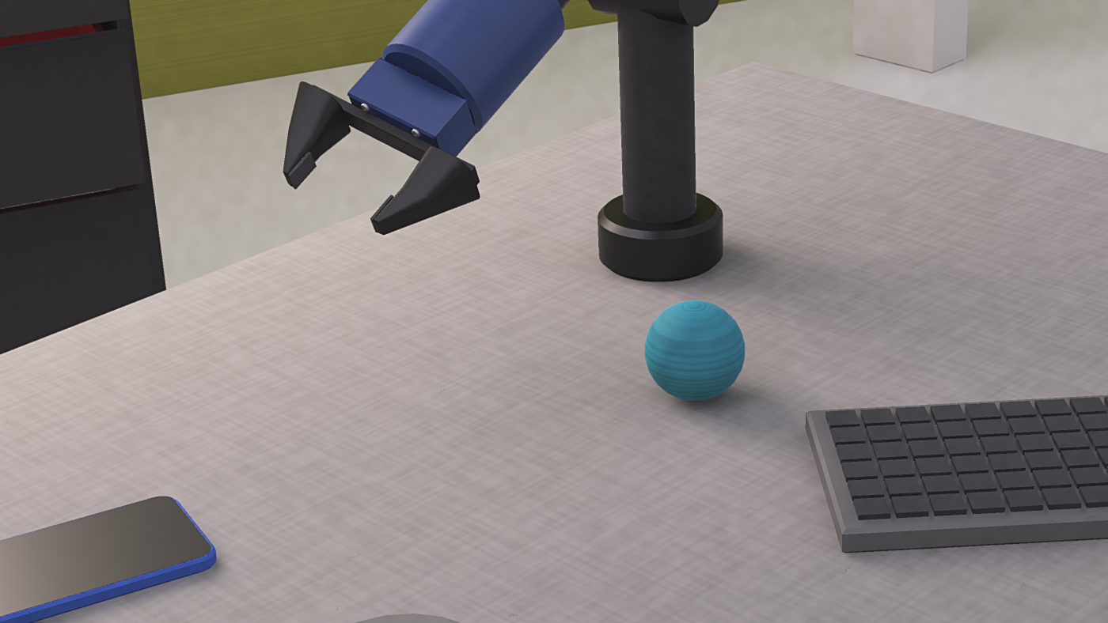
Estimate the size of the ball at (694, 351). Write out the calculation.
Actual size ≈ 5.6 cm
Edges: (694, 300), (694, 400)
Size in pixels = 400 - 300 = 100 px
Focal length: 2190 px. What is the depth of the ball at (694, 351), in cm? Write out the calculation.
Distance from the camera = focal length · actual size / size in pixels = 2190 · 5.6 / 100 = 122.6 cm
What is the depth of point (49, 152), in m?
2.028
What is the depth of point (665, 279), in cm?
138.6
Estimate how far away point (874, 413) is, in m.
1.181
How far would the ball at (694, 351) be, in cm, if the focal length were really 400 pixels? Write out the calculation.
Distance from the camera = focal length · actual size / size in pixels = 400 · 5.6 / 100 = 22.4 cm
